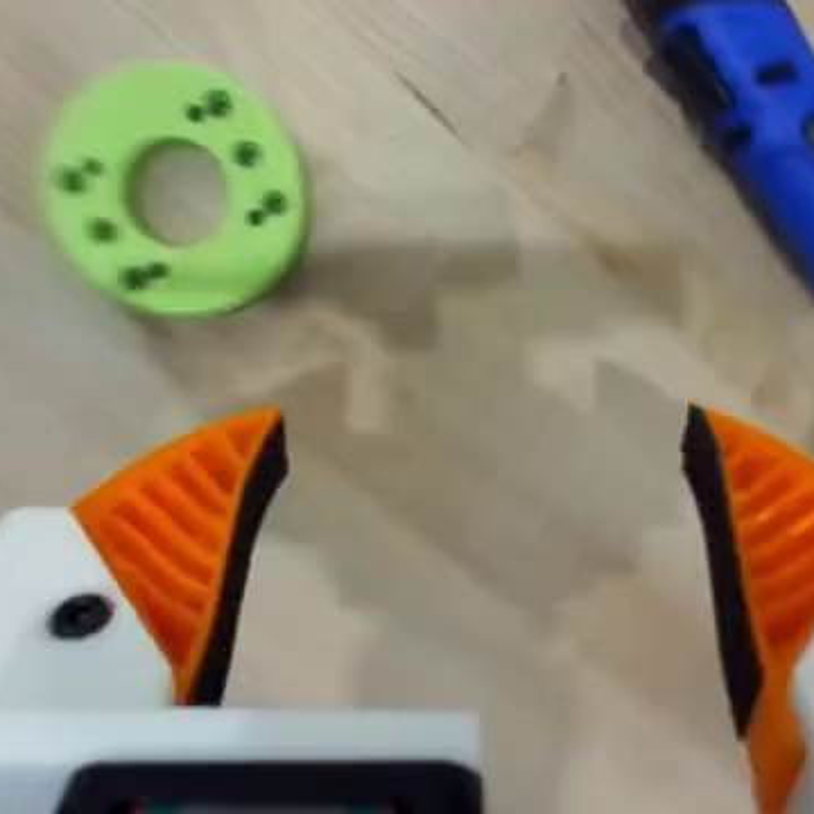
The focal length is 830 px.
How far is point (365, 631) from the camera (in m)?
0.350
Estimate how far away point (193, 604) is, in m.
0.160
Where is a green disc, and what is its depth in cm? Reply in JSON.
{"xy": [172, 186], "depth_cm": 30.9}
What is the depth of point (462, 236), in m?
0.333
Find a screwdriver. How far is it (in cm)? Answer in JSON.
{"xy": [790, 145], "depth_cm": 30.4}
